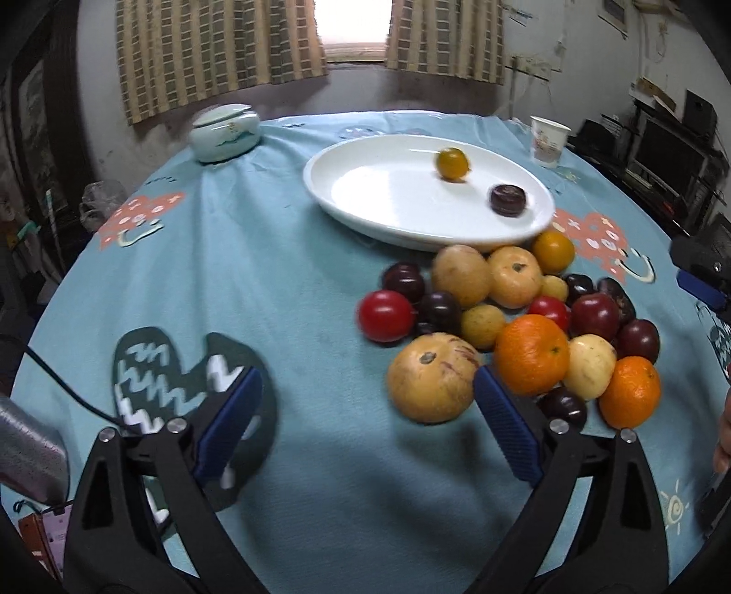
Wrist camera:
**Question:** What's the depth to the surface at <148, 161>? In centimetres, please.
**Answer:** 90.7 cm

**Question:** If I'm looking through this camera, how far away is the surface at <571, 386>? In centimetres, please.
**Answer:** 12.0 cm

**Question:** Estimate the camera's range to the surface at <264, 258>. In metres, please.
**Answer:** 0.215 m

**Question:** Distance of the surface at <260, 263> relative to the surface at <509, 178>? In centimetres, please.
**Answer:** 29.6 cm

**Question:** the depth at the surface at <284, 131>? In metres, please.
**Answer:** 0.449 m

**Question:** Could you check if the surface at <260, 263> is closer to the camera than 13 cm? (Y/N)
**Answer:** N

